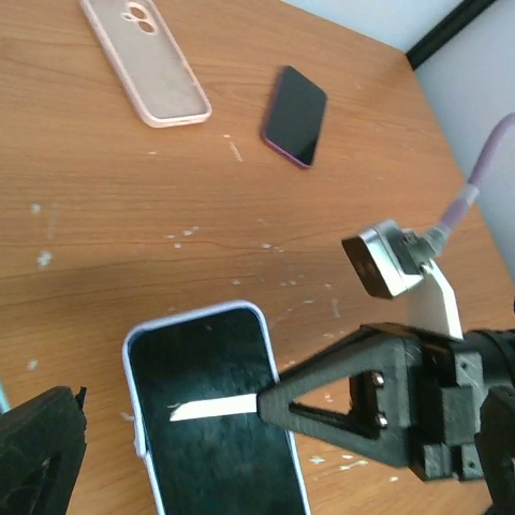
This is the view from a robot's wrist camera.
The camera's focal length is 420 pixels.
Relative move from jaws to the phone at pixel (293, 123)?

The move is 0.016m right, 0.009m up and 0.445m forward.

if the hand moves 0.2m straight ahead, does it still fall short of the case at pixel (162, 86)
Reply YES or NO.

YES.

What left-right and up-down translation of the end effector aligns it with the case at pixel (162, 86), leaving depth alone?

Shift it 0.113m left and 0.054m up.

